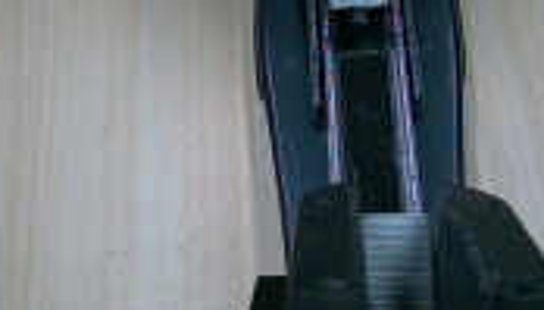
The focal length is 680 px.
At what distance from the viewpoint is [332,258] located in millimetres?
81

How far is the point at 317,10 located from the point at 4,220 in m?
0.098

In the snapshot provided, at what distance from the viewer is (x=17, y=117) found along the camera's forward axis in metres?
0.193

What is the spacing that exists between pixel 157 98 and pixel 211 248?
0.046 m

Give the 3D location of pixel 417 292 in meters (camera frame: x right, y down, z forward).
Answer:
(0.023, 0.022, 0.106)

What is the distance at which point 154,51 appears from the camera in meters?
0.196

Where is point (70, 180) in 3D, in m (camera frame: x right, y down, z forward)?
(-0.052, 0.007, 0.183)

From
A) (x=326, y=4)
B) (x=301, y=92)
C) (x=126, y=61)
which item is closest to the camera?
(x=326, y=4)

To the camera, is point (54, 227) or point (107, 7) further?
point (107, 7)

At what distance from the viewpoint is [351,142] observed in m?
0.133

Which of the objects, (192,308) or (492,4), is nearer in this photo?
(192,308)

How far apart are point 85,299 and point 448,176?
9.3cm

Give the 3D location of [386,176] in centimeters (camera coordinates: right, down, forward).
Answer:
(2.2, 0.4, 12.8)

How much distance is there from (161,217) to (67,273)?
0.088ft

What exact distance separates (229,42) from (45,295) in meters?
0.082

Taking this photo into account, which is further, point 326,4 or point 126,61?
point 126,61

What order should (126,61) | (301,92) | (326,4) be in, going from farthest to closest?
(126,61)
(301,92)
(326,4)

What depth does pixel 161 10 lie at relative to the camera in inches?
7.90

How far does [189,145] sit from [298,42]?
40mm

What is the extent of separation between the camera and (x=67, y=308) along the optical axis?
17.0cm

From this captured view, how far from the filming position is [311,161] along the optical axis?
16.2 centimetres

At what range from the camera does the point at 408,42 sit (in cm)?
14.4

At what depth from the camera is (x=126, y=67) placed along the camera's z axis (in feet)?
0.639
